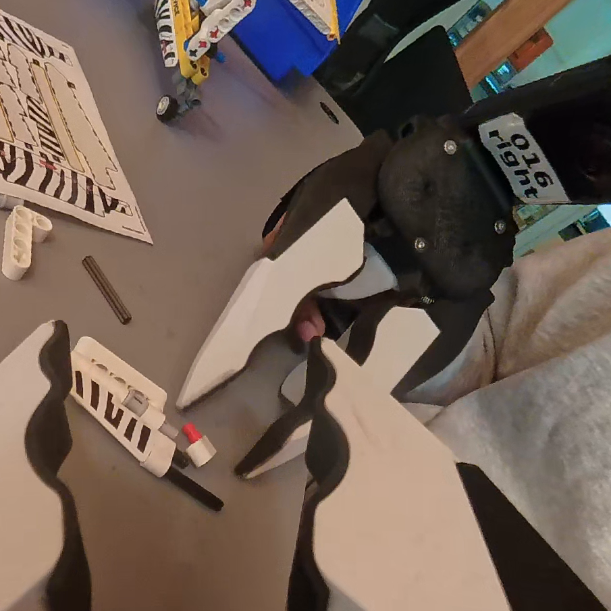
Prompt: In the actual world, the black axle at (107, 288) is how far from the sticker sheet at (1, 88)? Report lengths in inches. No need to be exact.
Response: About 4 in apart.

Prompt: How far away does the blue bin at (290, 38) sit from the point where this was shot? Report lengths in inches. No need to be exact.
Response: I'd estimate 22 in.

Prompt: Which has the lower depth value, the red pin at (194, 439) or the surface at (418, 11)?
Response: Should be the red pin at (194, 439).

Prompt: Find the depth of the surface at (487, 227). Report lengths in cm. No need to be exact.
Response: The surface at (487, 227) sits about 26 cm away.

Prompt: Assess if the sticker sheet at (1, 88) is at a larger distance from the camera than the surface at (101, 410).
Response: yep

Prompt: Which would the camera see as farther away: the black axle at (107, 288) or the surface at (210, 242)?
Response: It's the surface at (210, 242).

